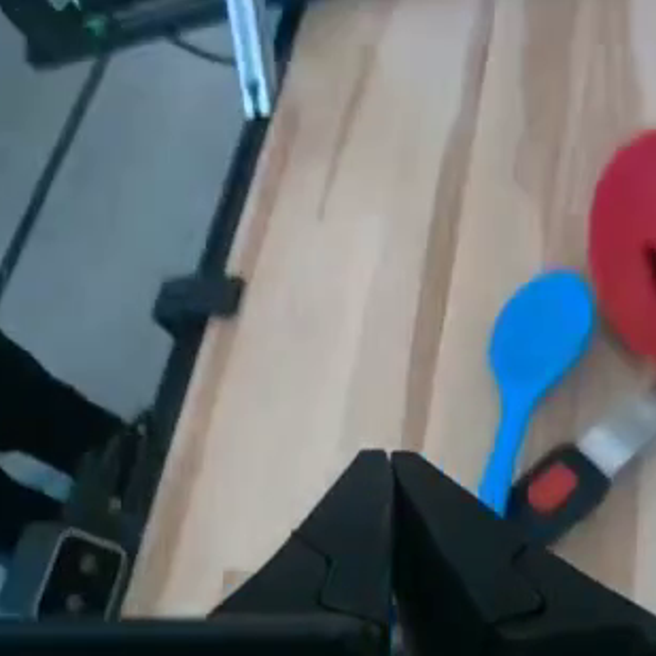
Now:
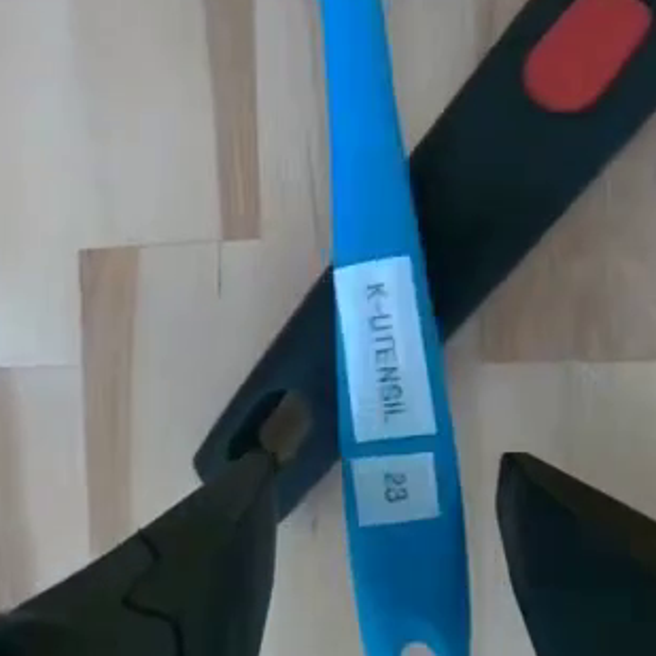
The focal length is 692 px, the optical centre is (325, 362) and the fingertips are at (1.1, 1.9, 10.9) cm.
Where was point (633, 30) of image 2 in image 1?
[571, 485]
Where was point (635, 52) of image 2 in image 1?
[571, 493]
